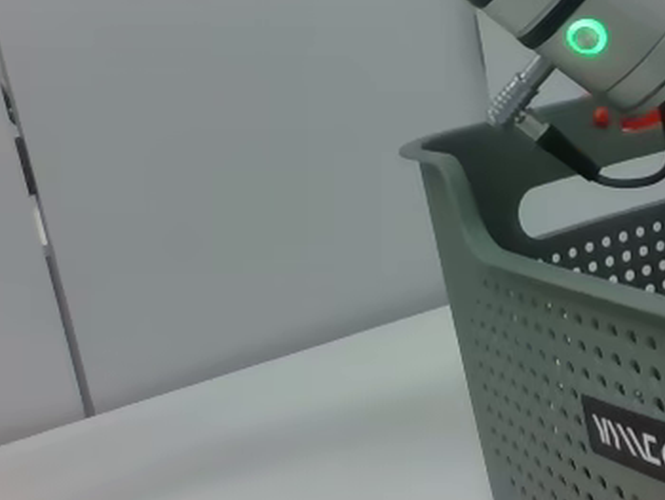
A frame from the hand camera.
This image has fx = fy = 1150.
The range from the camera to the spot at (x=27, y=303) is 87.0 cm.
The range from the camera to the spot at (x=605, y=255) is 57.9 cm.
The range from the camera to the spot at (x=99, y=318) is 88.6 cm.
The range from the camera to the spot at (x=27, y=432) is 88.5 cm.
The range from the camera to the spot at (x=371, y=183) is 92.8 cm.
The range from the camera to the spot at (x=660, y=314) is 34.4 cm.
